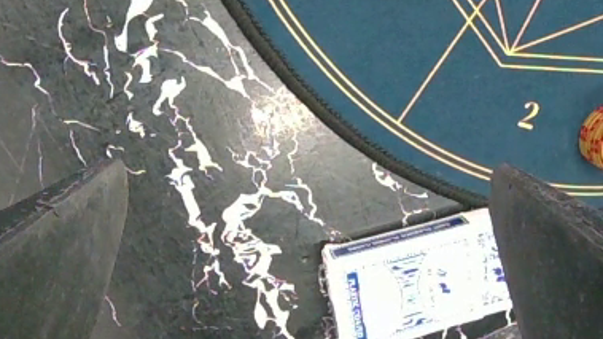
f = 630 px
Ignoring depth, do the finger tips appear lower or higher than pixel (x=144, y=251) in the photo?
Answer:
Higher.
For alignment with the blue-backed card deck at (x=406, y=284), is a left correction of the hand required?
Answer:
No.
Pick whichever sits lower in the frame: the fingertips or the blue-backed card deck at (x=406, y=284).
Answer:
The blue-backed card deck at (x=406, y=284).
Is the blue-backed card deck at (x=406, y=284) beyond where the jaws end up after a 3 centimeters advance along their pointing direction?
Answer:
Yes.
